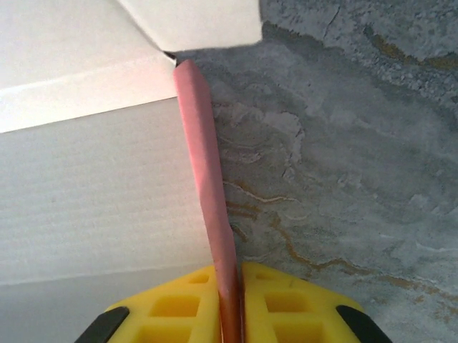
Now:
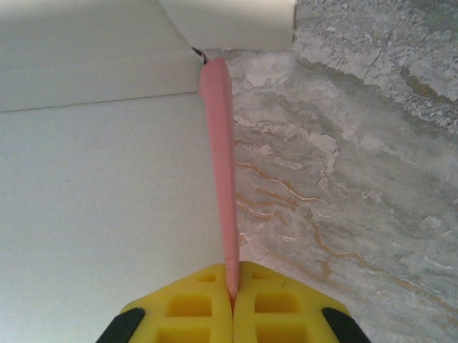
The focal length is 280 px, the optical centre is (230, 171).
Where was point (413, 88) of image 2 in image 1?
[380, 49]
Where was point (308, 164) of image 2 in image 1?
[268, 154]
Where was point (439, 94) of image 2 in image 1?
[406, 55]
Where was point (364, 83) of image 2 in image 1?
[325, 45]
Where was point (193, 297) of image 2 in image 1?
moved
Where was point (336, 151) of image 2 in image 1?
[301, 132]
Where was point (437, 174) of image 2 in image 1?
[417, 144]
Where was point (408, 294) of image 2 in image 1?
[406, 293]
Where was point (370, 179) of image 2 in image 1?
[346, 161]
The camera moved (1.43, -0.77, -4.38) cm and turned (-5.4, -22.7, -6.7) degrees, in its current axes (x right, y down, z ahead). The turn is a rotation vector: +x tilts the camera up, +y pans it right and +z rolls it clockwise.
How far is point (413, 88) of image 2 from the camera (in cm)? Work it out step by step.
Same point in image 1: (380, 49)
Lens distortion: small
Corrected for the turn = (380, 49) rotated by (5.4, 22.7, 6.7) degrees = (618, -9)
Parallax in x = 618 - 413 = 205 px
Pixels from centre = 618 - 230 = 388 px
Depth = (focal length · move right - pixels from centre · move ahead) / parallax = (280 · 1.43 - 388 · (-4.38)) / 205 = (400.4 - (-1699.44)) / 205 = 2099.84 / 205 = 10.2 cm
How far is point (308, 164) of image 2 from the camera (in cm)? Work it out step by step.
Same point in image 1: (268, 154)
Lens distortion: small
Corrected for the turn = (268, 154) rotated by (5.4, 22.7, 6.7) degrees = (399, 135)
Parallax in x = 399 - 308 = 91 px
Pixels from centre = 399 - 230 = 169 px
Depth = (focal length · move right - pixels from centre · move ahead) / parallax = (280 · 1.43 - 169 · (-4.38)) / 91 = (400.4 - (-740.22)) / 91 = 1140.62 / 91 = 12.5 cm
